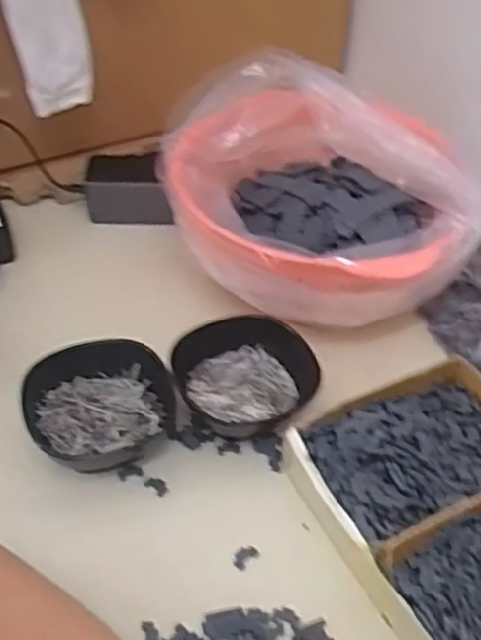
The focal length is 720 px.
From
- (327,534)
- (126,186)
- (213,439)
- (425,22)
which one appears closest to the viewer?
(327,534)

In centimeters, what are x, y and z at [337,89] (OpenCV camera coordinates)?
(8.8, -20.7, 66.7)

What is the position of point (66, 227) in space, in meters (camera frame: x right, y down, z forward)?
(-0.175, -0.093, 0.737)

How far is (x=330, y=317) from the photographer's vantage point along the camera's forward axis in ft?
1.964

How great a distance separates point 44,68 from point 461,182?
385 millimetres

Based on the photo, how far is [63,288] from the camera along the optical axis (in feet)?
2.385

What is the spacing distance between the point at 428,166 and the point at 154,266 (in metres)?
0.282

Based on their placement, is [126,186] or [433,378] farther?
[126,186]

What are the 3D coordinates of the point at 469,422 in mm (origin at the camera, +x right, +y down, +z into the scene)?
(174, 78, 542)

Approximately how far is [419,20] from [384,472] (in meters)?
0.397

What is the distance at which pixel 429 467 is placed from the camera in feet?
1.674

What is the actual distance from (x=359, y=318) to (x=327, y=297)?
4.1cm

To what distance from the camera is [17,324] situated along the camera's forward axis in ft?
2.305

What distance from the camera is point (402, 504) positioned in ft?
1.552

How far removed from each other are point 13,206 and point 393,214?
1.283 ft

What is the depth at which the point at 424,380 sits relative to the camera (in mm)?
549

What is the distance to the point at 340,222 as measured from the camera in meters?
0.630

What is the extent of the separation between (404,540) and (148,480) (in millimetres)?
190

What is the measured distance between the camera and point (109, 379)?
55.9 centimetres

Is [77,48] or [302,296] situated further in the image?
[77,48]

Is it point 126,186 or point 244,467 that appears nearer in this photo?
point 244,467

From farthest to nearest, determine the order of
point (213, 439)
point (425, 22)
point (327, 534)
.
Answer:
1. point (425, 22)
2. point (213, 439)
3. point (327, 534)

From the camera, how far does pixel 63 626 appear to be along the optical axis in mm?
345
